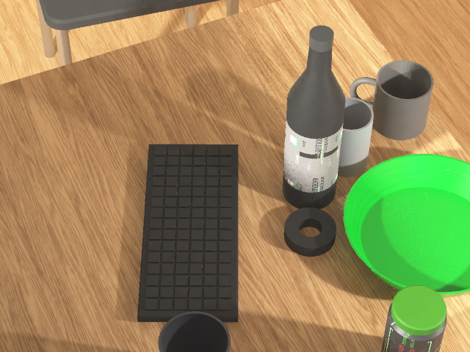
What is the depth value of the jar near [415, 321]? 1.39 metres
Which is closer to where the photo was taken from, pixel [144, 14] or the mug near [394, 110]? the mug near [394, 110]
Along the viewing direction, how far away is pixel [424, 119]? 1.74 metres
